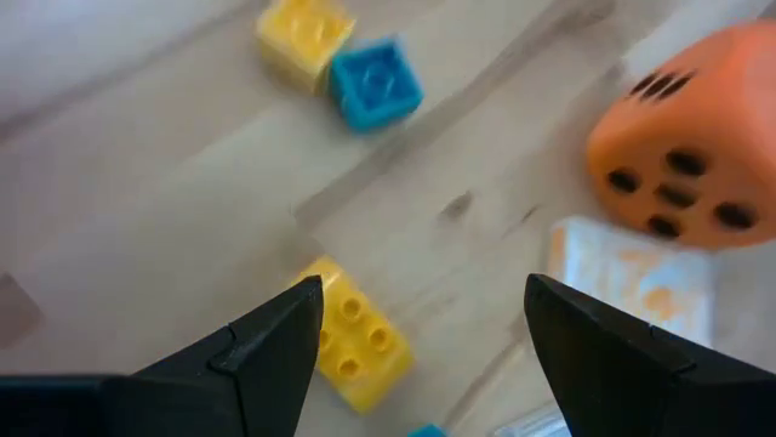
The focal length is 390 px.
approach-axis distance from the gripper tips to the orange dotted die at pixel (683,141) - 2.8 in.
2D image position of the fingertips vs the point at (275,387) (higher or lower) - Higher.
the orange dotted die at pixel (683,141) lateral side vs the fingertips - Right.
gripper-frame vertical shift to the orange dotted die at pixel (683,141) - 1.2 in up.
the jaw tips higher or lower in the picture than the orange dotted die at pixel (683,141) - Lower.
